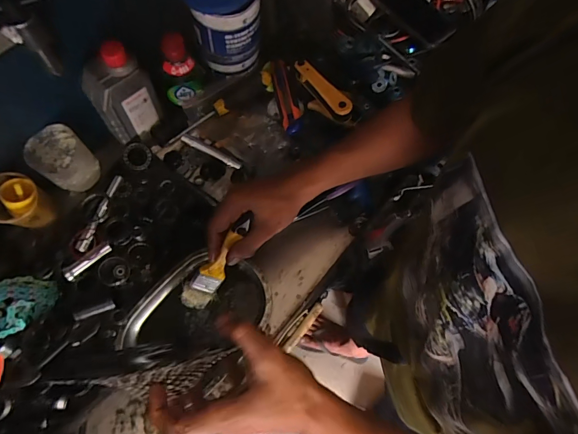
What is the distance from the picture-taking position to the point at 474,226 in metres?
0.276

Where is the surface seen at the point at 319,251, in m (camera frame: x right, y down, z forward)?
(0.047, 0.053, 0.592)

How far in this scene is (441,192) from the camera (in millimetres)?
353

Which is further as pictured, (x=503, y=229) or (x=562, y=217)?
(x=503, y=229)

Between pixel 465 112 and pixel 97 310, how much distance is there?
53.5 centimetres

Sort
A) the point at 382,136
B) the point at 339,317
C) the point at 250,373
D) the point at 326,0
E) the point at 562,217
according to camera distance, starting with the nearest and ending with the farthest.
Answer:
the point at 562,217 → the point at 250,373 → the point at 382,136 → the point at 326,0 → the point at 339,317

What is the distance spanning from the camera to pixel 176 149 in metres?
0.627

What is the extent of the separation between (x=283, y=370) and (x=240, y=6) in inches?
17.88

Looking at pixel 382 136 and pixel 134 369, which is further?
pixel 134 369

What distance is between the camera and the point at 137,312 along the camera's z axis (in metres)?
0.518

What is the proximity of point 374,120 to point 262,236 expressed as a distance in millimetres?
202

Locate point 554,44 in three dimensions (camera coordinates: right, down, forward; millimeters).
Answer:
(151, -98, 216)

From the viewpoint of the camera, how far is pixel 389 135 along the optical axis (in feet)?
1.504

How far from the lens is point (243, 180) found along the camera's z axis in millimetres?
633

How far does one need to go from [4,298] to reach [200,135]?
14.32 inches

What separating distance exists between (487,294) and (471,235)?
4.4 cm

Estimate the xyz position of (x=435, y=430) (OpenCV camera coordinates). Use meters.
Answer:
(0.185, 0.268, 0.479)

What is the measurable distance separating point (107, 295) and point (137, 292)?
39 mm

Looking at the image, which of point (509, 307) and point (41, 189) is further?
point (41, 189)

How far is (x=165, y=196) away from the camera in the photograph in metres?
0.603

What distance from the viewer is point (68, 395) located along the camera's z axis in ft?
1.634

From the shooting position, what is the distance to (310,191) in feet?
1.536

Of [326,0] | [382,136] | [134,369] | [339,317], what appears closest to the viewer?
[382,136]
